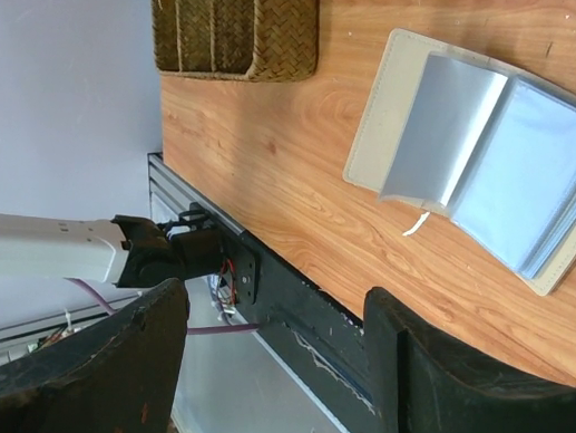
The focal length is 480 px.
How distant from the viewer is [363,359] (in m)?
0.435

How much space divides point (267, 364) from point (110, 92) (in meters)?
0.509

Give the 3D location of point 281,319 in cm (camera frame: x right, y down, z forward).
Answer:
(-0.7, 12.0, 55.1)

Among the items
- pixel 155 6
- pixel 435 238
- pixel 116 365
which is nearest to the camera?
pixel 116 365

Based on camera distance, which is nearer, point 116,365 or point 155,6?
point 116,365

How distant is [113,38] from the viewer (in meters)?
0.760

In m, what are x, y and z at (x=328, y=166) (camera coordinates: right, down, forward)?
(0.037, -0.045, 0.436)

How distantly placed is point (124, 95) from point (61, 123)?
109mm

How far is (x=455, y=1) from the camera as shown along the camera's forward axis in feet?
0.981

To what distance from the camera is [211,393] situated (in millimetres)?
807

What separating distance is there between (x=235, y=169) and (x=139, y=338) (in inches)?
19.73

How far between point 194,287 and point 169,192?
167 millimetres

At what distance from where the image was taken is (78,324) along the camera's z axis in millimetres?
902

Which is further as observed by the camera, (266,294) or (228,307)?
(228,307)

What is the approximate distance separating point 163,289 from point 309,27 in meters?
0.324

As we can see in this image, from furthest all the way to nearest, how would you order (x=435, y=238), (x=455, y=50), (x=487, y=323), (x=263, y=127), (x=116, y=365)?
(x=263, y=127)
(x=435, y=238)
(x=487, y=323)
(x=455, y=50)
(x=116, y=365)

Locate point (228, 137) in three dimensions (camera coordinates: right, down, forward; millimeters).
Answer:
(-73, -97, 596)

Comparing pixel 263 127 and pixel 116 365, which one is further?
pixel 263 127

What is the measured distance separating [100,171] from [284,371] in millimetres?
496

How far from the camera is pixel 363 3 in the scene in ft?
1.200

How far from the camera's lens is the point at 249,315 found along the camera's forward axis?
62.1 centimetres

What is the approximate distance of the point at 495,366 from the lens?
0.080 metres

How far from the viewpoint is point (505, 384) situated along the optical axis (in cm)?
6.8
